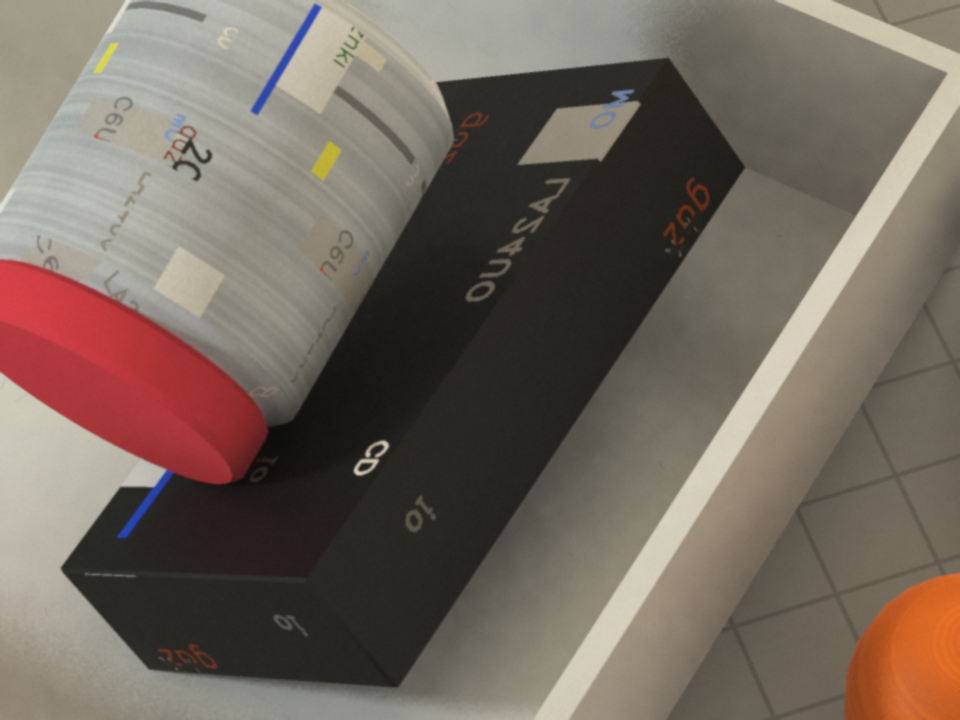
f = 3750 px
Prompt: I need to know: is the box at x=426, y=390 over 400 mm from the camera?
Response: Yes.

Prompt: Depth reading at the surface at x=447, y=73?
Response: About 1013 mm.

Prompt: What distance separates the surface at x=802, y=41 from the camera?
Response: About 938 mm.

Prompt: How far into the scene is the jar at x=211, y=220, counting from the camera?
Response: About 831 mm.

Prompt: From the camera, how far is the surface at x=407, y=125?
Response: About 856 mm.

Prompt: From the camera's point of view, which is nearer: the surface at x=88, y=220 or the surface at x=0, y=180?
Response: The surface at x=88, y=220.

Prompt: please estimate depth for the surface at x=696, y=187
Response: About 912 mm.

Prompt: How much distance separates the camera from the surface at x=910, y=291?
Response: About 949 mm.

